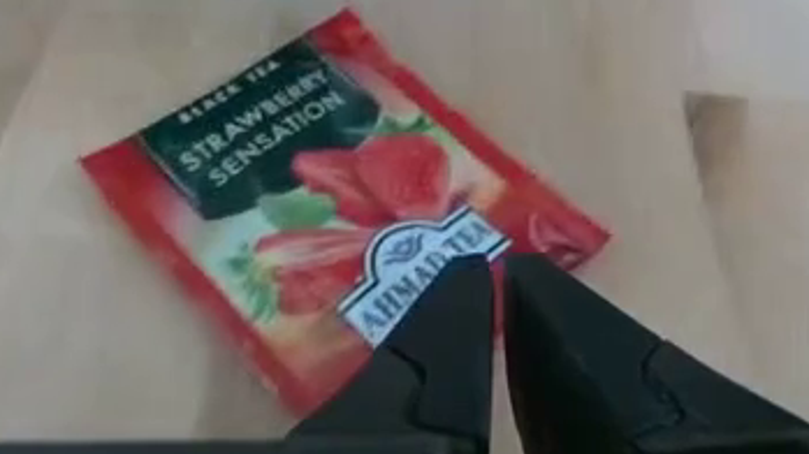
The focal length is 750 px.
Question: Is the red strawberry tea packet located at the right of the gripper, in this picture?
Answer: No

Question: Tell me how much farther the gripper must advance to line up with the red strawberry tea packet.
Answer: The red strawberry tea packet: 0.033 m.

